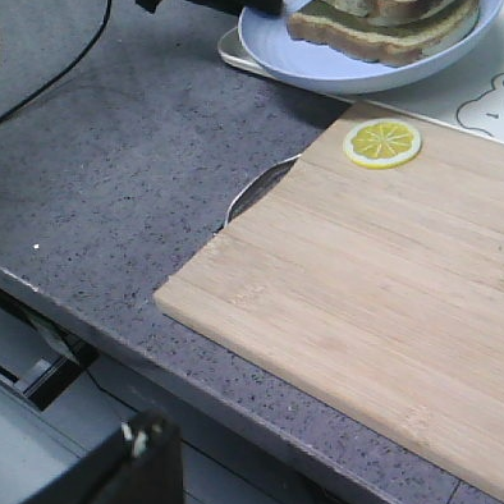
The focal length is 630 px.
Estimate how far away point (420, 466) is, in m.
0.325
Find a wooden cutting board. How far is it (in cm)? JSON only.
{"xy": [425, 293], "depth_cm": 37.9}
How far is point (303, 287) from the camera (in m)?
0.390
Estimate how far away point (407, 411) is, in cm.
33.0
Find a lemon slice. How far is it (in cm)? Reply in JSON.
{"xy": [379, 143], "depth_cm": 47.2}
